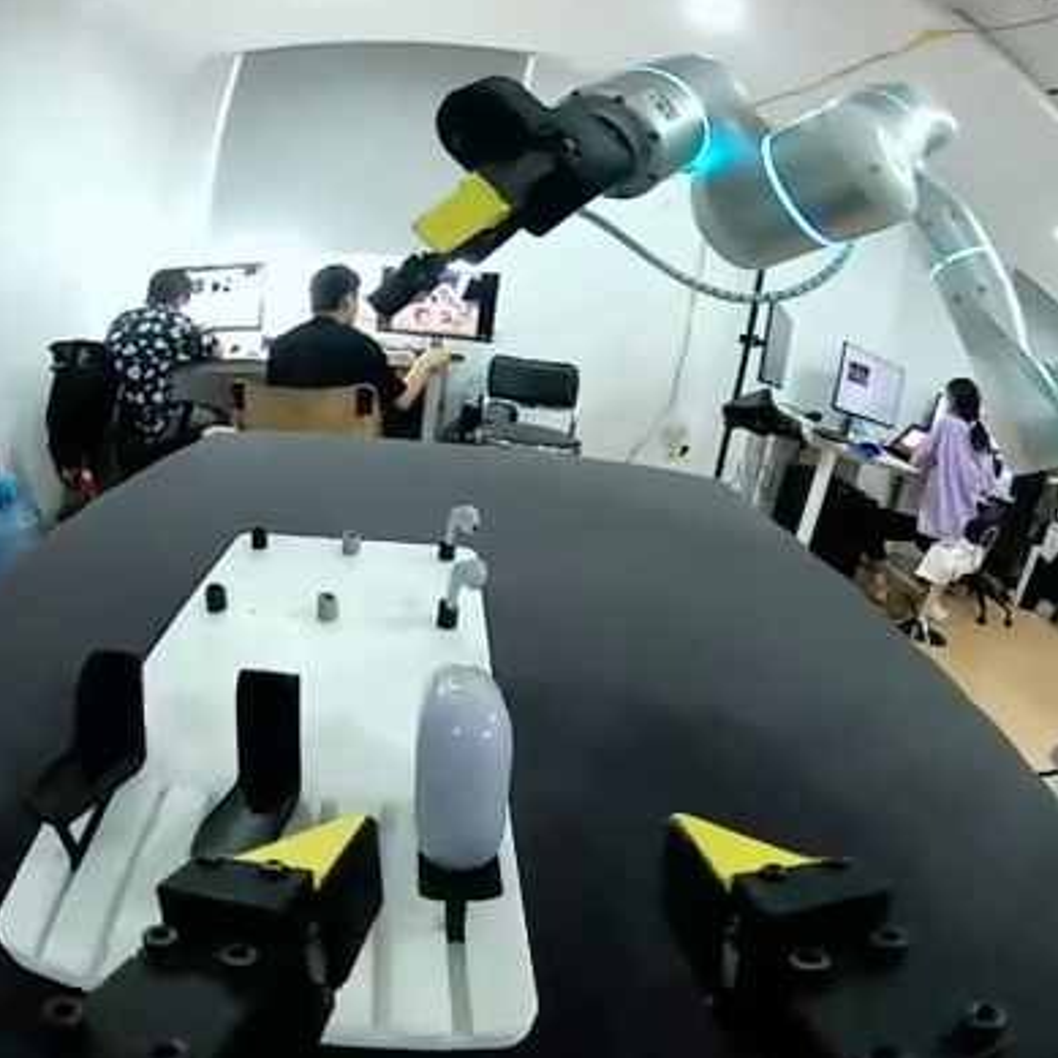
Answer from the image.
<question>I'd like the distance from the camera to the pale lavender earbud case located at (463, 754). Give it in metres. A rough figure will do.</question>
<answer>The pale lavender earbud case located at (463, 754) sits about 0.13 m away.</answer>
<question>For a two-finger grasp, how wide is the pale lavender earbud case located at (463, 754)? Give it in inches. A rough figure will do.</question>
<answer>About 1 in.</answer>
